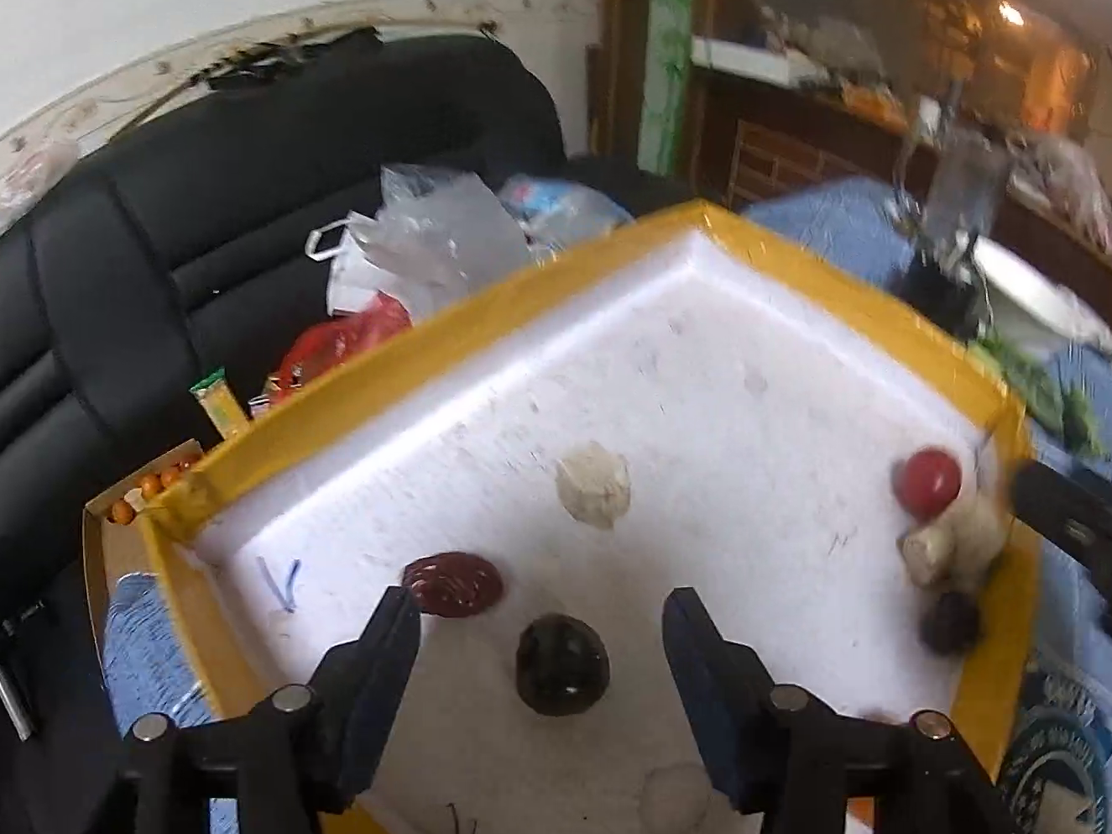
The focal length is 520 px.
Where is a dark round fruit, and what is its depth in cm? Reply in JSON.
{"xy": [563, 665], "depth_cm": 12.4}
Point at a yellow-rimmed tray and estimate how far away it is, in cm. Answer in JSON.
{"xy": [345, 399], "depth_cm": 15.9}
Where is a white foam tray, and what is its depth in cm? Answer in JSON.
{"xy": [714, 399], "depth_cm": 21.8}
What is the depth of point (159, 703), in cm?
12.4
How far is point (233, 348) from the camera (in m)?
0.651
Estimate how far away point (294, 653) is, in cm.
13.5
